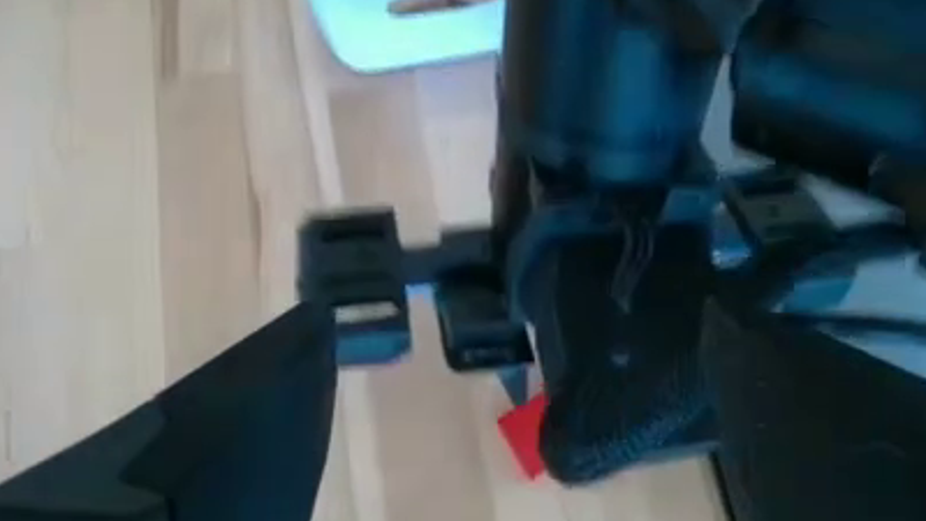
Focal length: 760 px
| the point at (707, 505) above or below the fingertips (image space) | below |
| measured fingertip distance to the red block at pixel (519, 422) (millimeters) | 241 |
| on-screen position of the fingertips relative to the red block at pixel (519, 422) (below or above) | above |
